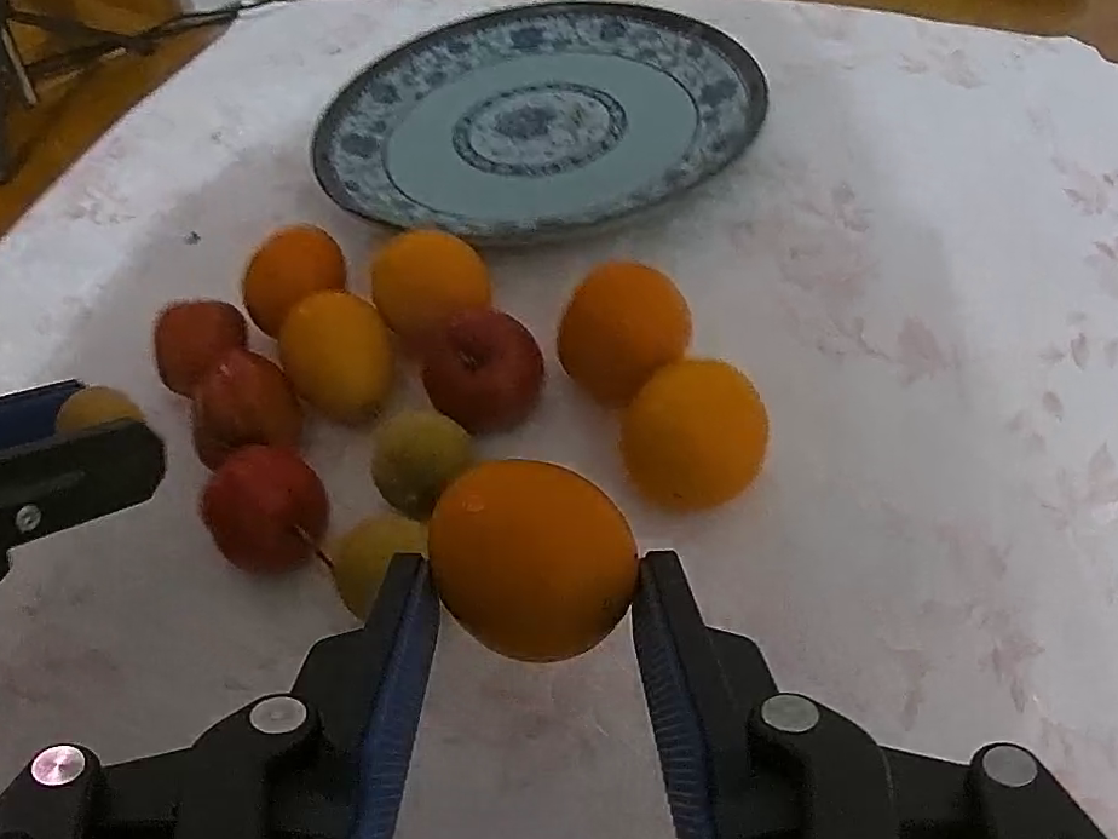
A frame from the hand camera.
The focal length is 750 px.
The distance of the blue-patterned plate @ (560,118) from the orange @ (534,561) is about 21.9 cm.
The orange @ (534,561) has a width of 3.4 cm.
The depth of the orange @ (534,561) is 10.7 cm.
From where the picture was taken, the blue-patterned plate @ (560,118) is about 28.2 cm away.
